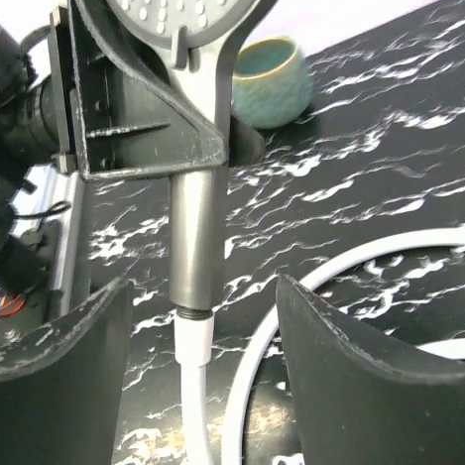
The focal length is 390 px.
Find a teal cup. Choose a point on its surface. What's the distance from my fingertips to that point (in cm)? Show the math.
Where the fingertips would meet: pixel (201, 282), depth ≈ 14.9 cm
Teal cup: pixel (274, 87), depth ≈ 46.5 cm
Ahead = object depth - fingertip depth = 46.5 - 14.9 = 31.6 cm
Right of the fingertips ≈ 8.3 cm
Down from the fingertips ≈ -19.2 cm
Straight-line distance = sqrt(ahead^2 + right^2 + down^2) = sqrt(31.6^2 + 8.3^2 + (-19.2)^2) = 37.9 cm
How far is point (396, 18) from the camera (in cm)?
58.2
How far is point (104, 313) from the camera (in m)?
0.11
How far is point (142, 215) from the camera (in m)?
0.52
